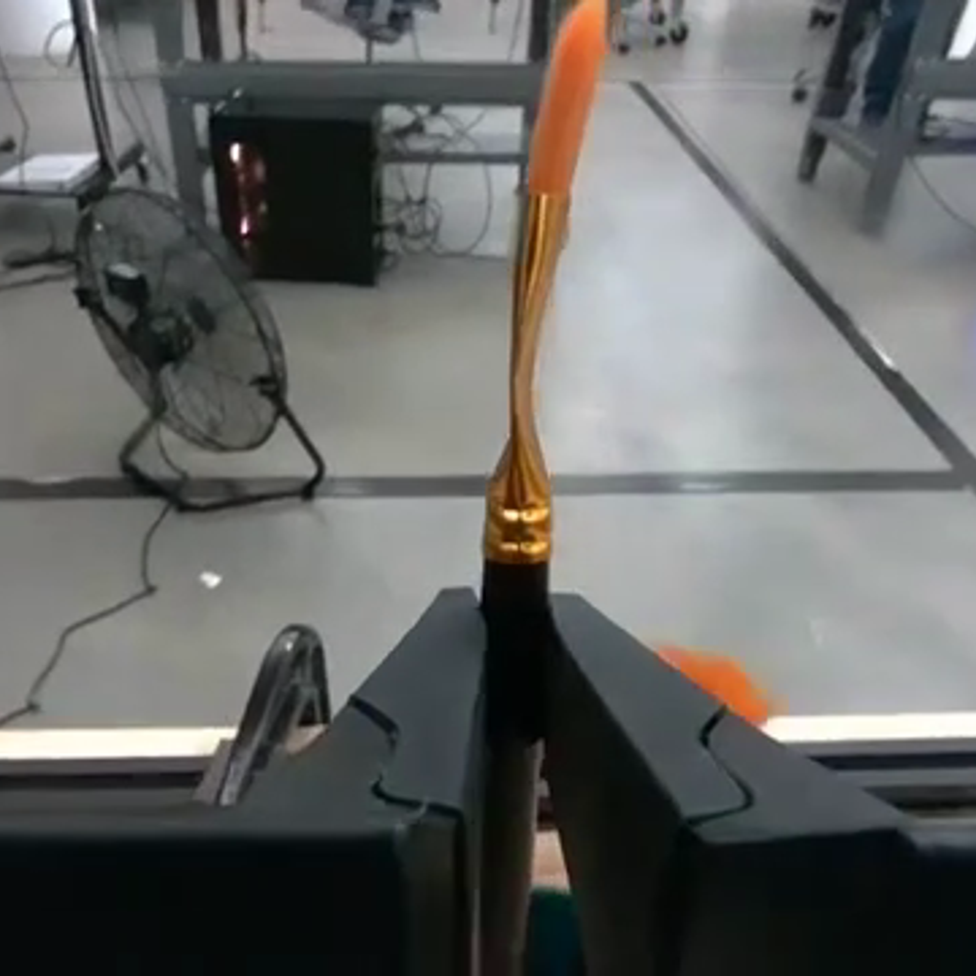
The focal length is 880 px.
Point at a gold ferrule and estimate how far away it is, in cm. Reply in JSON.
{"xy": [519, 492], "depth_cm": 9.8}
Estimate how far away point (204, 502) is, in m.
1.812
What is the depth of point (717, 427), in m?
2.097
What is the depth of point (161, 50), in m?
2.658
